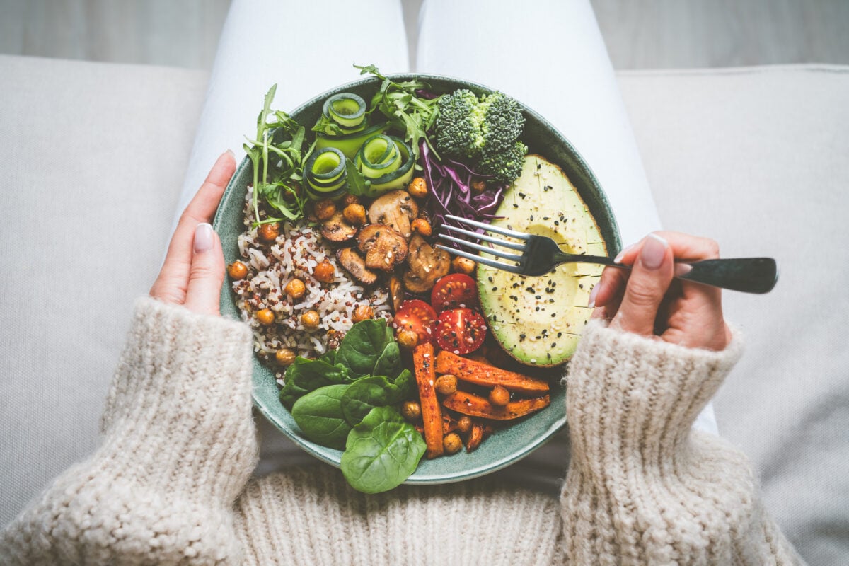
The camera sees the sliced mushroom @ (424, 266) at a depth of 35.1 cm.
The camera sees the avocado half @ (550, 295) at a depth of 34.3 cm.
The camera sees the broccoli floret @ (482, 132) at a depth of 33.6 cm.
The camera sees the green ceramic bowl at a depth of 34.5 cm.
